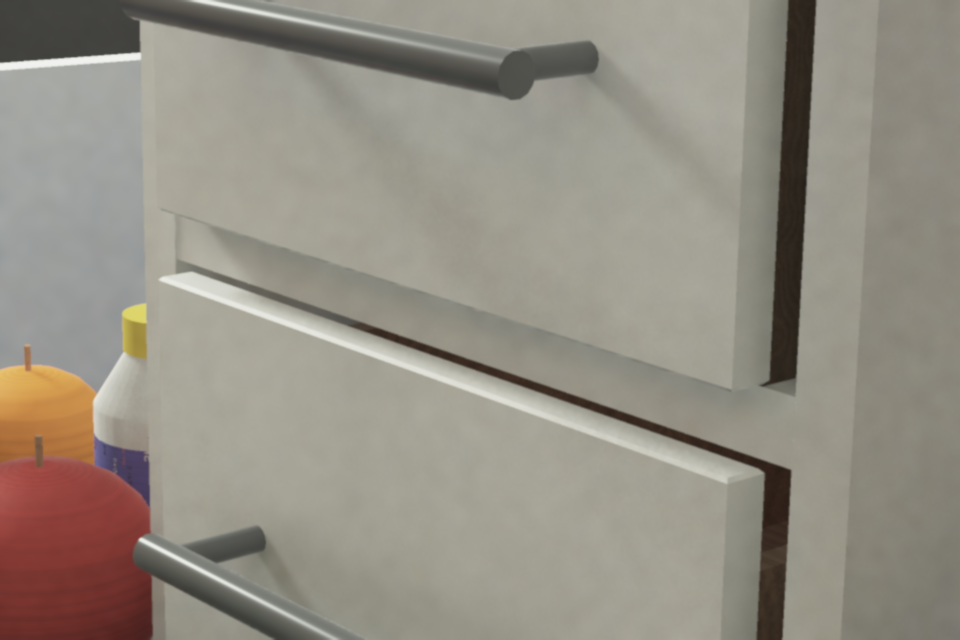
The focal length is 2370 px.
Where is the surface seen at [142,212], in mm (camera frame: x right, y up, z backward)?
(-181, 58, -1274)

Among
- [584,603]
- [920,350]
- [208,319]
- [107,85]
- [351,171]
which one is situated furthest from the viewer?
[107,85]

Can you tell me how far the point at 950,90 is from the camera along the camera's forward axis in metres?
0.508

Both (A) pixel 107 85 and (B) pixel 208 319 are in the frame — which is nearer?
(B) pixel 208 319

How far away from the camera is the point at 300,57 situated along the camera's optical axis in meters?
0.623

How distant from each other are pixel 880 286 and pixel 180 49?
244 millimetres

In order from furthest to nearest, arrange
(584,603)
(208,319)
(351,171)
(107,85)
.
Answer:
(107,85) → (208,319) → (351,171) → (584,603)

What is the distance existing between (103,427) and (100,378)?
460 millimetres

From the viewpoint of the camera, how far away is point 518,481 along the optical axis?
0.582 meters

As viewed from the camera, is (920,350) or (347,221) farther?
(347,221)

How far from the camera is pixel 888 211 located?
0.502 m

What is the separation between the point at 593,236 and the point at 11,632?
28.2 centimetres

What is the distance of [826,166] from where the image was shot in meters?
0.504

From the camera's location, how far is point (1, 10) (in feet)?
11.011

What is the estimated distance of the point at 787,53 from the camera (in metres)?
0.512

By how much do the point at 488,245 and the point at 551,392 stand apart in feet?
0.737

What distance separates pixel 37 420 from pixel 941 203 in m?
0.480

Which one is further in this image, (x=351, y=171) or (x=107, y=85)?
(x=107, y=85)

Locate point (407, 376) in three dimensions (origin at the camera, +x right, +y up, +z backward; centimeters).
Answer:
(-1.9, -1.5, -61.0)

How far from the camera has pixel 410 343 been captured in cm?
75.1

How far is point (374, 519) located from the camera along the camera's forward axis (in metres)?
0.631

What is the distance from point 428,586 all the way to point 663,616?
88 mm

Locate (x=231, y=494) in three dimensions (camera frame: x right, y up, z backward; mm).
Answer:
(-72, -50, -683)
